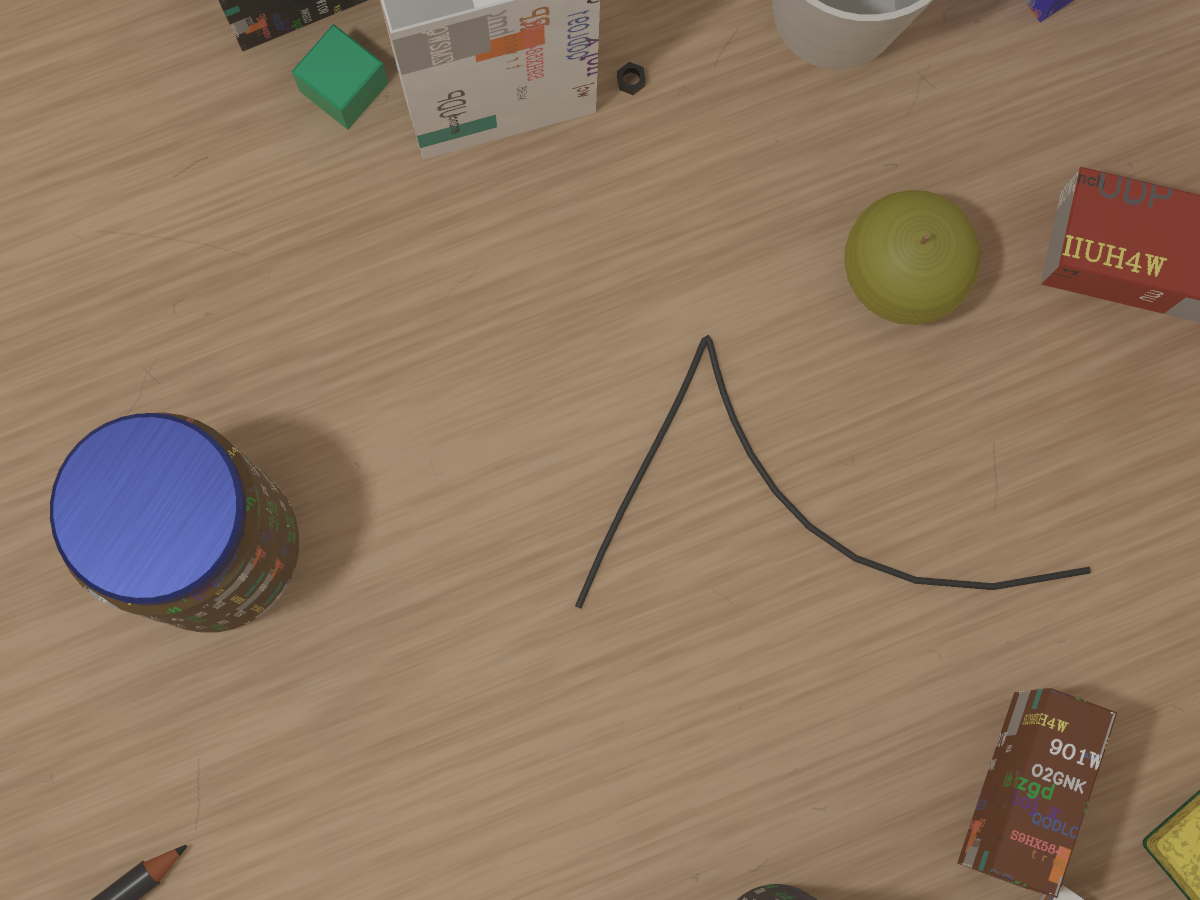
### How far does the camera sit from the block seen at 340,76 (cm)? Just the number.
91.7

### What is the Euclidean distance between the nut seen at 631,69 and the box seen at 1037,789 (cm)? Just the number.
38.5

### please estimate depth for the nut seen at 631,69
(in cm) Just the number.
94.6

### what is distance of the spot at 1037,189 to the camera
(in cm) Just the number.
94.5

